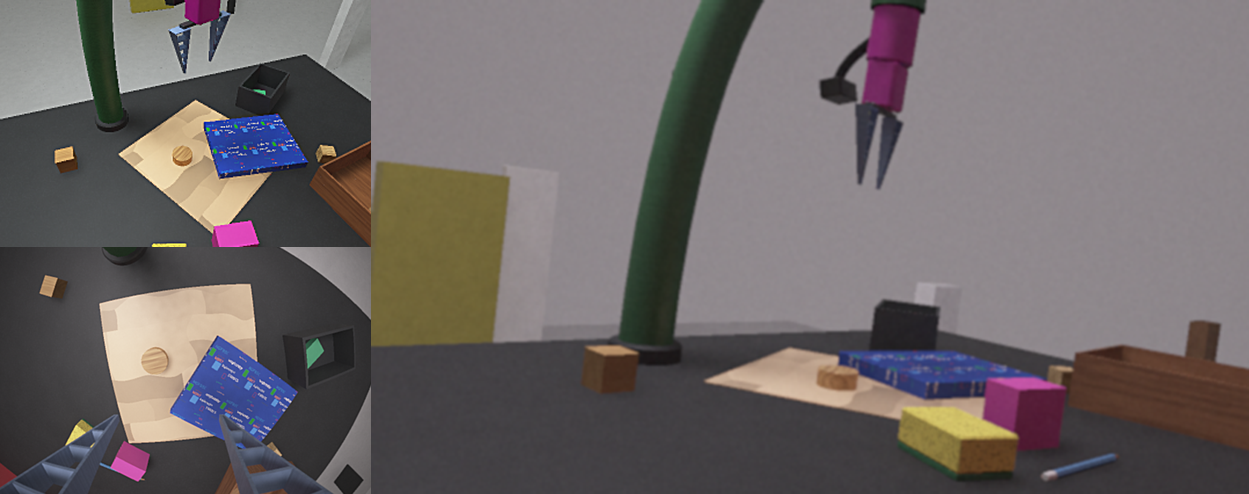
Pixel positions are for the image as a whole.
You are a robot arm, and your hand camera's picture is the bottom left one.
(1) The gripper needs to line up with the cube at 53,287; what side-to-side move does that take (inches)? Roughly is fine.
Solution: 10in to the left.
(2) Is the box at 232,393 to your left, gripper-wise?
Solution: No.
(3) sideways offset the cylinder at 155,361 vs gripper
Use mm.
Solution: 39mm to the left.
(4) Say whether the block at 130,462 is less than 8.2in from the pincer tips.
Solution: No.
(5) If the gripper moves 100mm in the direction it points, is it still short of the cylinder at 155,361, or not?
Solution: Yes.
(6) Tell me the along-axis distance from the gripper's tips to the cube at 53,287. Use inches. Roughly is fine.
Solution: Roughly 8in.
